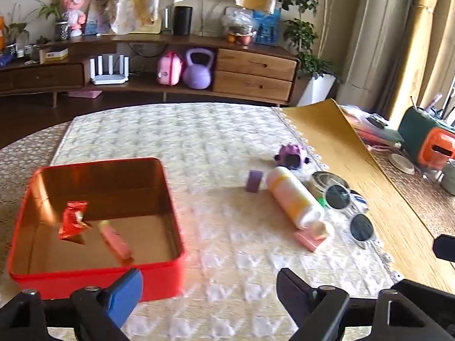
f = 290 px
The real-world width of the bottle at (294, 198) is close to 5 cm.
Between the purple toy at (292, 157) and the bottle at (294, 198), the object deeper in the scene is the purple toy.
